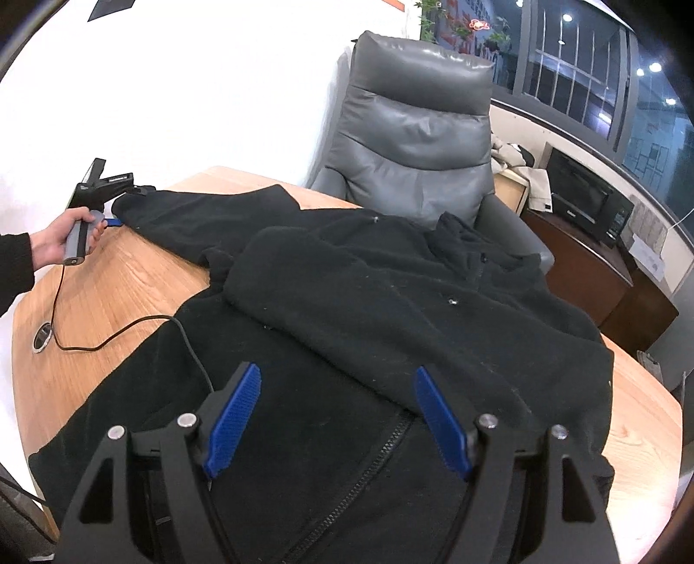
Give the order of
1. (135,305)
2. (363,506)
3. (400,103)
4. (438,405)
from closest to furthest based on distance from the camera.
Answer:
(438,405)
(363,506)
(135,305)
(400,103)

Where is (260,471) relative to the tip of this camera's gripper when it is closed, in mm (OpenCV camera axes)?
(-67, 108, 46)

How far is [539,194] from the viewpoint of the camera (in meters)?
0.878

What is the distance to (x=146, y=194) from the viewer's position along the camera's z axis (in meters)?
0.485

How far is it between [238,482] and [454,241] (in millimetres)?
421

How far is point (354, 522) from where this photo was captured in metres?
0.150

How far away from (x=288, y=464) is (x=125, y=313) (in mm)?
302

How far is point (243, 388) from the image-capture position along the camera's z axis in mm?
96

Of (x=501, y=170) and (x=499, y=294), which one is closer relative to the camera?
(x=499, y=294)

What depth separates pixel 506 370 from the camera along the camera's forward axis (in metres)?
0.243

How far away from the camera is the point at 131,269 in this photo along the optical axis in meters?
0.347

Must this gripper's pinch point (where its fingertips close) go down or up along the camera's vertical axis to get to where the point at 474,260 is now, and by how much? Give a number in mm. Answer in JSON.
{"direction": "up", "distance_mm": 86}

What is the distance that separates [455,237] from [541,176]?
962 mm

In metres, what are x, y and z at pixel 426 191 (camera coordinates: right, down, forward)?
(0.307, -0.370, 0.882)

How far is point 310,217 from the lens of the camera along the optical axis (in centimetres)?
43.3

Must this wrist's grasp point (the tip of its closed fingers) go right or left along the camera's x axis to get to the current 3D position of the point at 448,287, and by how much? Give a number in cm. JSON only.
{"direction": "right", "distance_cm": 13.3}

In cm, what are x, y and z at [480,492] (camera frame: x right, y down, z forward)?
(3.4, 4.8, 4.5)

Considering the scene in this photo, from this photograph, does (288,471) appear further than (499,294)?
No

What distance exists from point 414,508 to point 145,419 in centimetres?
25.7

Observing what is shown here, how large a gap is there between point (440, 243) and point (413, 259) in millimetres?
68

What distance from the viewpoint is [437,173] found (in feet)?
2.847

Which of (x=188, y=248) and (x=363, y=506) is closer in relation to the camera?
(x=363, y=506)

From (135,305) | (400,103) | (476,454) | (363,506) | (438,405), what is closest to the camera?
(476,454)

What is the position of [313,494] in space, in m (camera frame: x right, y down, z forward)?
(-0.022, 0.157, 0.165)

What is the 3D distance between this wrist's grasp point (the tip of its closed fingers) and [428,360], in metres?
0.145

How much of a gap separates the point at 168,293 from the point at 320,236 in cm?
23.9

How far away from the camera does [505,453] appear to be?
0.055 metres
